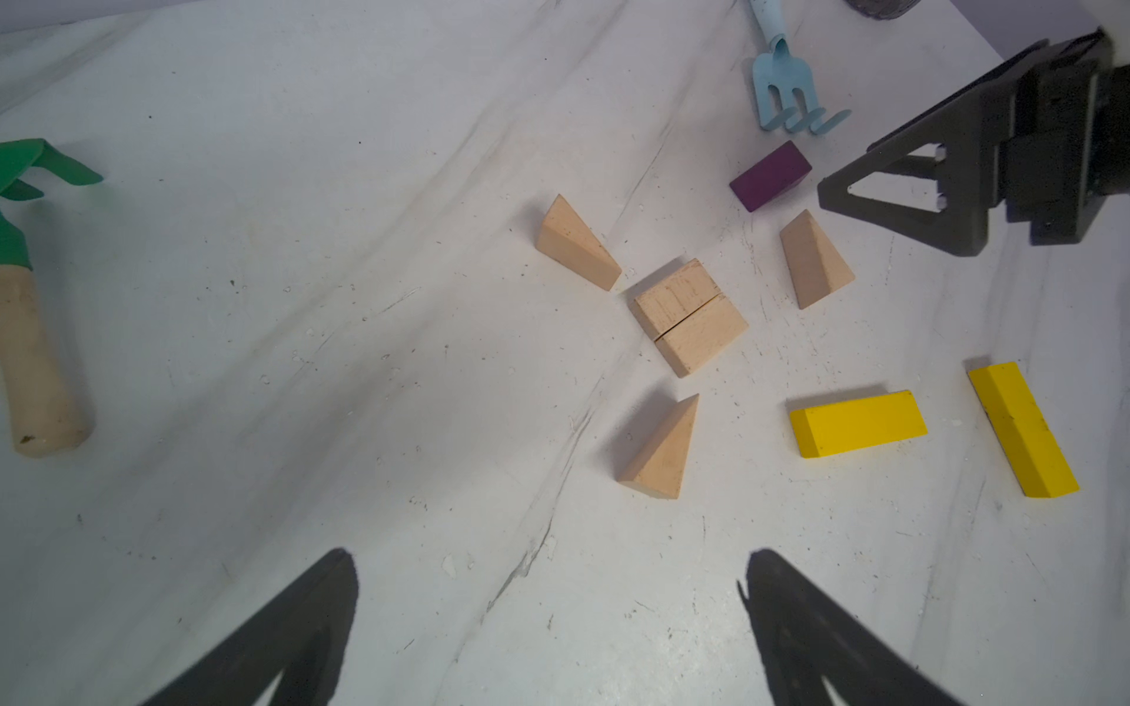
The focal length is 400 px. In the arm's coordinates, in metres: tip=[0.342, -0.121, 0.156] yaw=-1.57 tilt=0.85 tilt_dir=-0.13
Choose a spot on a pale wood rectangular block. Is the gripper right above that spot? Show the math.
Pale wood rectangular block: at (672, 300)
Going straight down, the gripper lands at: (519, 539)
Error right in the picture ≈ 0.099 m
Error up in the picture ≈ 0.138 m
Picture right, in the arm's axes = (cos(yaw), sin(yaw)) = (cos(-1.57), sin(-1.57)) = (0.001, -1.000)
Picture up, in the arm's axes = (-sin(yaw), cos(yaw)) = (1.000, 0.001)
Move = error right × picture right + error up × picture up = 0.099 × (0.001, -1.000) + 0.138 × (1.000, 0.001) = (0.138, -0.099) m
New position = tip + move = (0.342, -0.121) + (0.138, -0.099) = (0.480, -0.220) m
Distance to move = √(0.138² + (-0.099)²) = 0.170 m
Lined up (within 0.02 m)? 0.170 ≥ 0.02, so no
